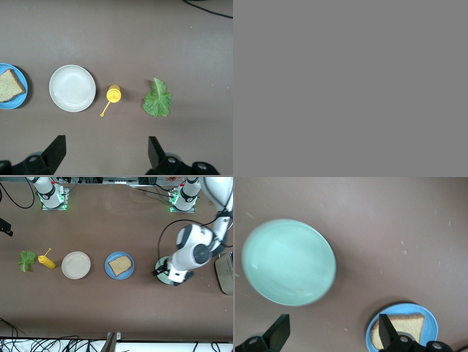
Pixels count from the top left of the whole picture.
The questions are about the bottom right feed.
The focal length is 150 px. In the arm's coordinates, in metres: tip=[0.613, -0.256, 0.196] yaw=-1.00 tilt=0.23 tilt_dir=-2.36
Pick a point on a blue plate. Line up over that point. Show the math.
Blue plate: pixel (431, 314)
Where the gripper would land: (335, 261)
Offset right in the picture ≈ 0.251 m
Offset up in the picture ≈ -0.161 m
Picture right, in the arm's axes = (cos(yaw), sin(yaw)) = (cos(-1.00), sin(-1.00)) = (0.540, -0.841)
Picture up, in the arm's axes = (-sin(yaw), cos(yaw)) = (0.841, 0.540)
Move = offset right × picture right + offset up × picture up = 0.251 × (0.540, -0.841) + (-0.161) × (0.841, 0.540) = (0.000, -0.298) m
New position = tip + move = (0.613, -0.256) + (0.000, -0.298) = (0.613, -0.554) m
Distance to move = √(0.000² + (-0.298)²) = 0.298 m
Lined up to begin with (within 0.02 m)? 0.298 ≥ 0.02, so no
